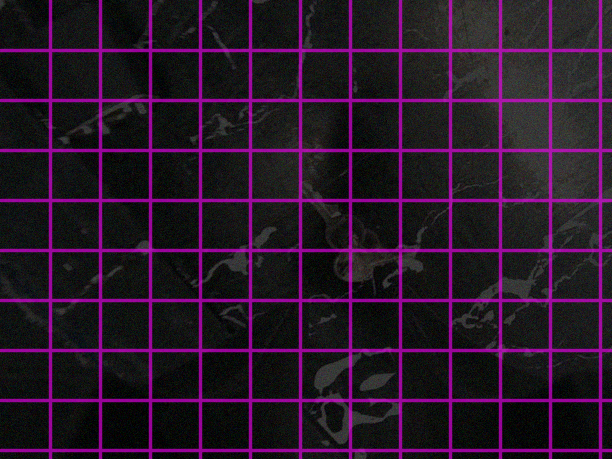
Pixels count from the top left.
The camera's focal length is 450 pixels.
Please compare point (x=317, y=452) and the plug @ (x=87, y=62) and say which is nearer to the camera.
The plug @ (x=87, y=62) is the nearer one.
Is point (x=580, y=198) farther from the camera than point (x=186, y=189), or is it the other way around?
point (x=186, y=189)
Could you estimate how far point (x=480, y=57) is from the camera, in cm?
That's 14.4 centimeters.
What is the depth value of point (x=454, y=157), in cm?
15.7 centimeters or so.
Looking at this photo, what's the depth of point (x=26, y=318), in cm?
The depth is 21.3 centimeters.
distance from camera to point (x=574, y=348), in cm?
It's 17.1 centimeters away.
